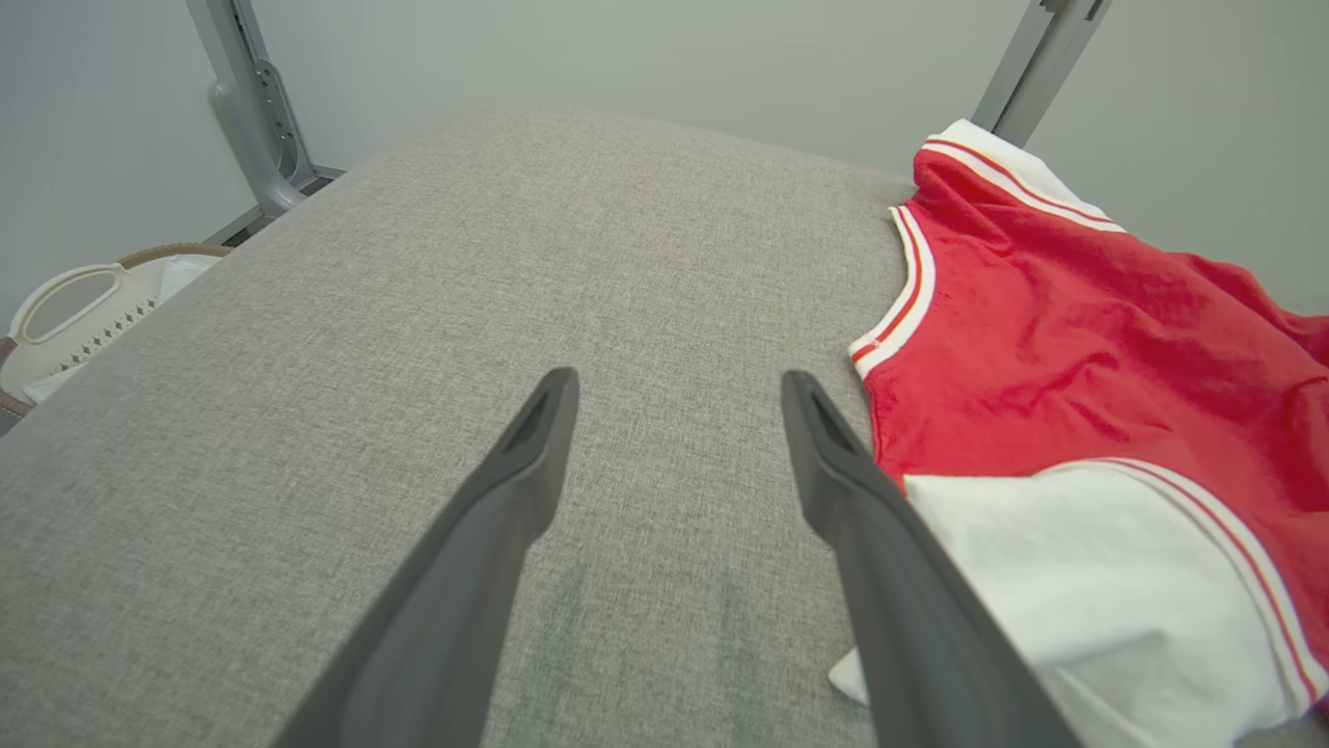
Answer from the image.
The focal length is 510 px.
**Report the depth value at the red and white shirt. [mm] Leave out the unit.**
238

